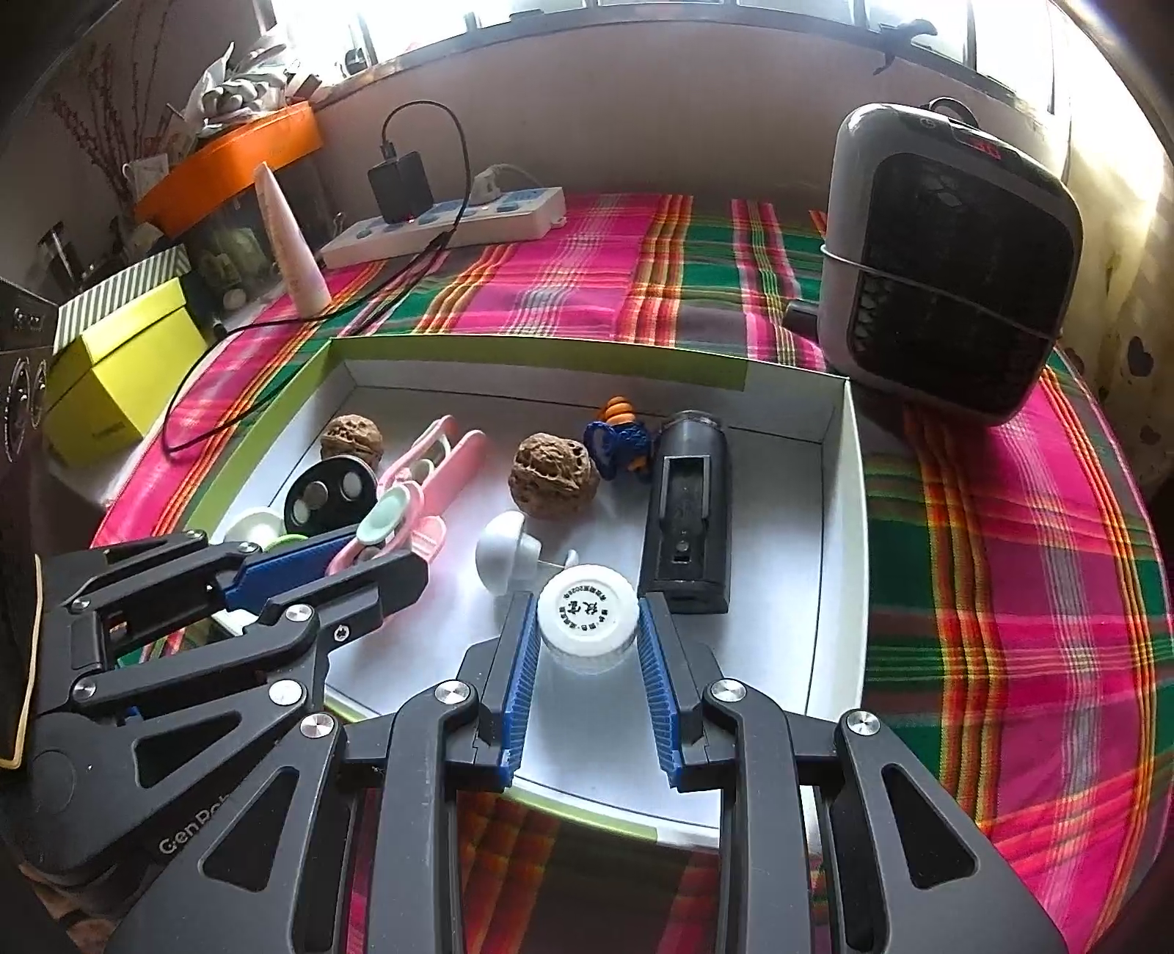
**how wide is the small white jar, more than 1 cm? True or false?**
True

